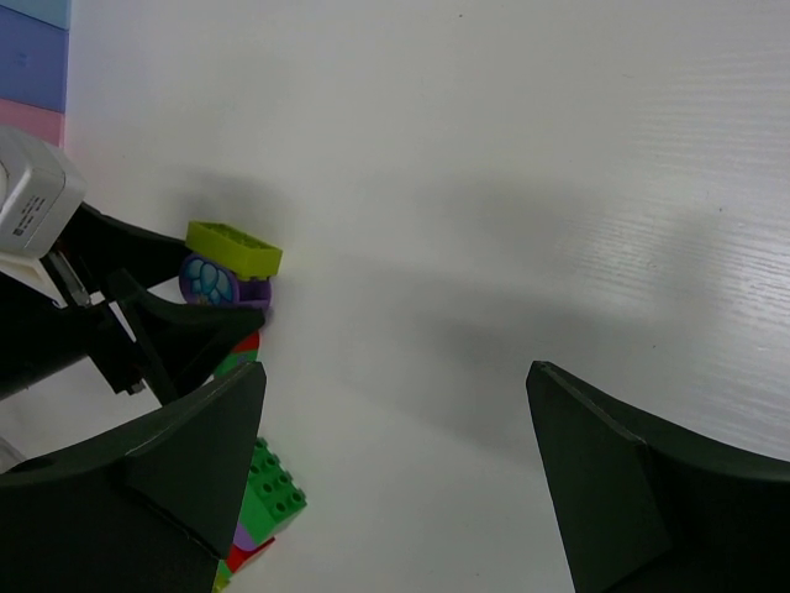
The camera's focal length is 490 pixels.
Question: Which way would you flick the block at (33,48), left or right from the camera's view, to shrink its gap to the small green lego at (251,258)?
Answer: right

Question: If you walked around to the far side and faced the camera, would the small green lego at (251,258) be on your right or left relative to the block at (33,48)?
Answer: left

